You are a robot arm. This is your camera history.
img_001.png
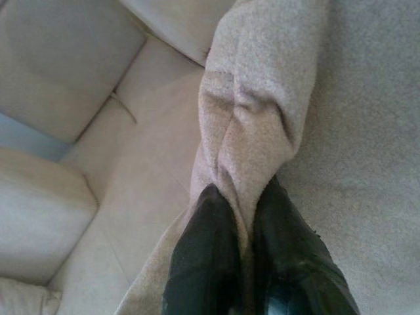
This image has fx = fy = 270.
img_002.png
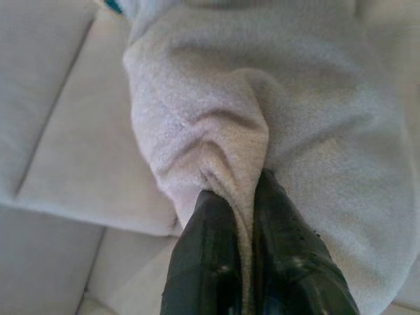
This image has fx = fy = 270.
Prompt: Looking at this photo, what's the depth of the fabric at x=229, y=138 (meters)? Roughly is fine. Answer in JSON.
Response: {"estimate_m": 0.08}

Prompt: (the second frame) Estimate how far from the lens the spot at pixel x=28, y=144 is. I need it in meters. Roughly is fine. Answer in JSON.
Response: {"estimate_m": 0.58}

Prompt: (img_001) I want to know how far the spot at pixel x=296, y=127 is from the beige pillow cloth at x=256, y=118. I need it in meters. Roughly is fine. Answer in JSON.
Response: {"estimate_m": 0.01}

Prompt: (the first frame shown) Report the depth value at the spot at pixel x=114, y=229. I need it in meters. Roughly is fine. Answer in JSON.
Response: {"estimate_m": 0.80}

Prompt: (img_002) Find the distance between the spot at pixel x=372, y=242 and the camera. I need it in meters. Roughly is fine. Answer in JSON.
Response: {"estimate_m": 0.11}

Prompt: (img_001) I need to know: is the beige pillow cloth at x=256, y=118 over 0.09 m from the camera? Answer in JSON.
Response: {"estimate": false}

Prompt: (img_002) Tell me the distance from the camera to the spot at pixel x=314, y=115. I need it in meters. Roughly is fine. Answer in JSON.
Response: {"estimate_m": 0.10}

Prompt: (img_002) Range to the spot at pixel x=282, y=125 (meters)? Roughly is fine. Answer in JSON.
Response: {"estimate_m": 0.09}

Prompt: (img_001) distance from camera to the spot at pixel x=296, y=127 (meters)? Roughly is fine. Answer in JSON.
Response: {"estimate_m": 0.07}

